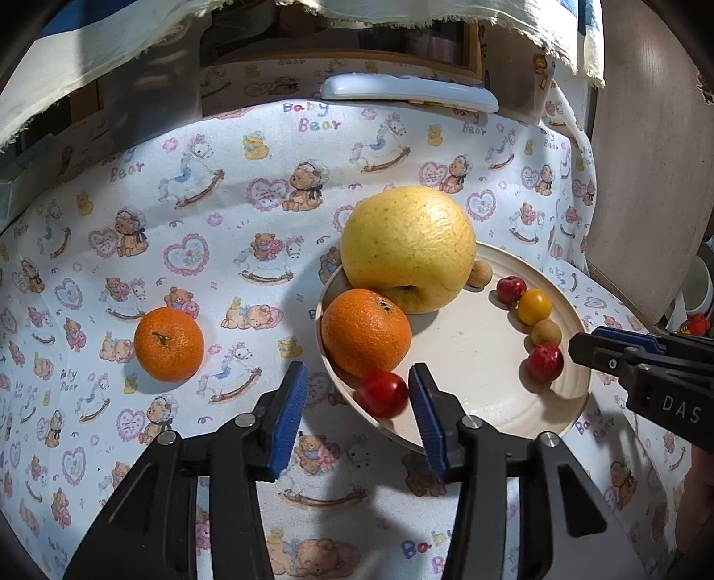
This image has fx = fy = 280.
Seen from the camera, the spot at pixel column 155, row 126 lies at a depth of 4.7 inches.
The distance between the lens and the spot at pixel column 248, row 513 is 1.7 inches.
The spot at pixel column 347, row 517 appears at a camera distance of 4.0 inches.
Weighing the spot at pixel column 391, row 446 against the spot at pixel column 208, row 284 for camera distance, the nearer is the spot at pixel column 391, row 446.
Looking through the camera, the spot at pixel column 301, row 274 is about 8.5 inches away.
